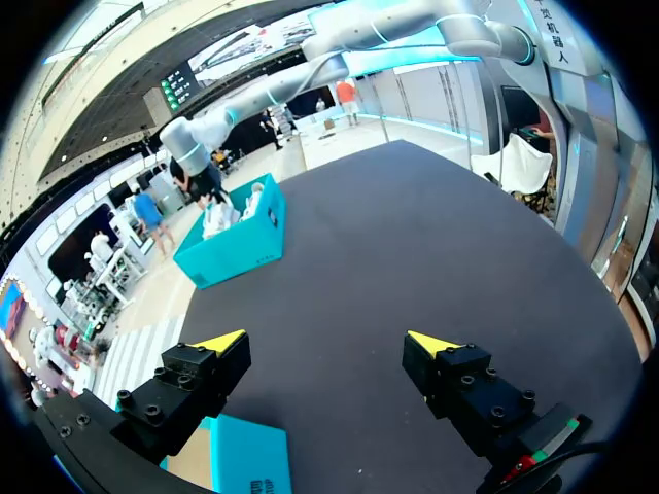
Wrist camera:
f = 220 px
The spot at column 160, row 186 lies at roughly 543.9 cm from the camera.
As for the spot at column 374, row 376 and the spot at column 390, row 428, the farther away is the spot at column 374, row 376.
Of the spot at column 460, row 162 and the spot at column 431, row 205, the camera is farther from the spot at column 460, row 162.
